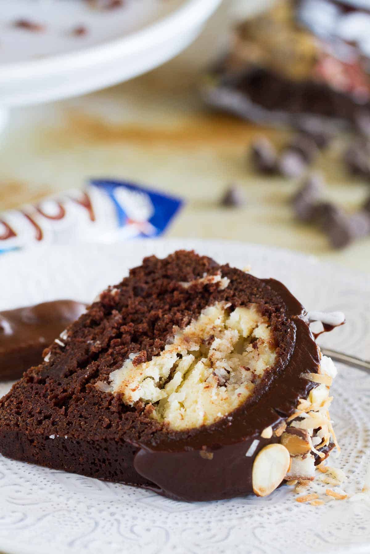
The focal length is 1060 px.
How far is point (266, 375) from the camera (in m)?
0.288
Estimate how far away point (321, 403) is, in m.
0.285
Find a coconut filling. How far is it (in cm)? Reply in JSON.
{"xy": [202, 367], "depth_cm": 30.1}
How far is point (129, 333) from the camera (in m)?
0.319
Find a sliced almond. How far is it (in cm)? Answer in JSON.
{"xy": [269, 468], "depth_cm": 27.9}
